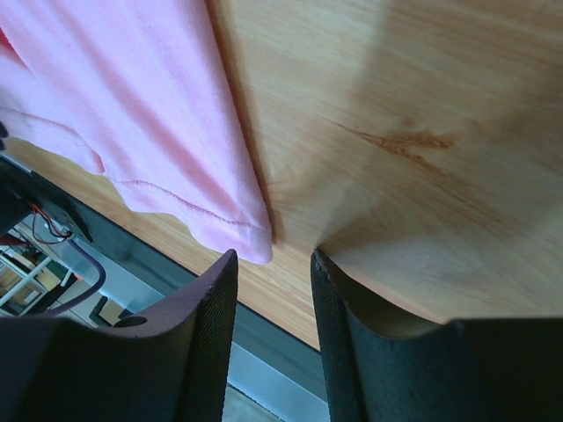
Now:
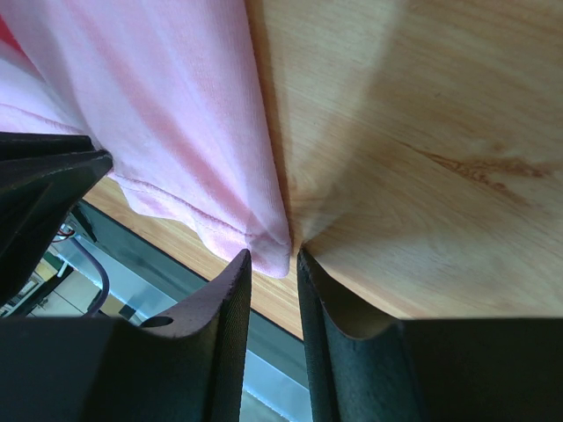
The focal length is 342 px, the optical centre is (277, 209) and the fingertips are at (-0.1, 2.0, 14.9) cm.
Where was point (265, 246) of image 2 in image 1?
[248, 232]
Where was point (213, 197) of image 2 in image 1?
[196, 186]
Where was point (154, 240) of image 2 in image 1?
[146, 237]
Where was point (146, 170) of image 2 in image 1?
[136, 166]
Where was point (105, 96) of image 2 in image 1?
[92, 94]
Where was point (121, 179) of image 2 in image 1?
[111, 175]
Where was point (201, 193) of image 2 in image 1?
[186, 183]
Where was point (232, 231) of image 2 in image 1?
[216, 219]
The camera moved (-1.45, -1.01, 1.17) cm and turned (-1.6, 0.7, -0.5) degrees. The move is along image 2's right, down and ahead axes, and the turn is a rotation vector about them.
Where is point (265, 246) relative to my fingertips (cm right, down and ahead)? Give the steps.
Same point in image 1: (248, 232)
Lens distortion: small
Corrected for the turn = (248, 232) rotated by (1.6, -0.7, 0.5) degrees = (244, 222)
Shift in y = 222 − 246 = -24 px
Pixels from centre = 222 − 209 = 13 px
Depth = (focal length × move down − pixels from centre × move ahead) / shift = (342 × (-1.01) − 13 × 1.17) / (-24) = (-345.42 − 15.21) / (-24) = -360.63 / (-24) = 15.0 cm
Right of the camera = (x − centre x) × depth / focal length = (265 − 277) × 15.0 / 342 = -0.5 cm
Down from the camera = (y − centre y) × depth / focal length = (246 − 209) × 15.0 / 342 = 1.6 cm
Offset = (right, down, depth) − fingertips = (-0.5, 1.6, 15.0) − (-0.1, 2.0, 14.9) = (-0.4, -0.4, 0.1) cm
Between the fingers? yes
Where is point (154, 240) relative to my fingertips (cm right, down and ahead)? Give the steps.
Same point in image 1: (146, 237)
Lens distortion: small
Corrected for the turn = (146, 237) rotated by (1.6, -0.7, 0.5) degrees = (141, 226)
Shift in y = 226 − 240 = -14 px
Pixels from centre = 226 − 209 = 17 px
Depth = (focal length × move down − pixels from centre × move ahead) / shift = (342 × (-1.01) − 17 × 1.17) / (-14) = (-345.42 − 19.89) / (-14) = -365.31 / (-14) = 26.1 cm
Right of the camera = (x − centre x) × depth / focal length = (154 − 277) × 26.1 / 342 = -9.4 cm
Down from the camera = (y − centre y) × depth / focal length = (240 − 209) × 26.1 / 342 = 2.4 cm
Offset = (right, down, depth) − fingertips = (-9.4, 2.4, 26.1) − (-0.1, 2.0, 14.9) = (-9.3, 0.4, 11.2) cm
Between the fingers? no
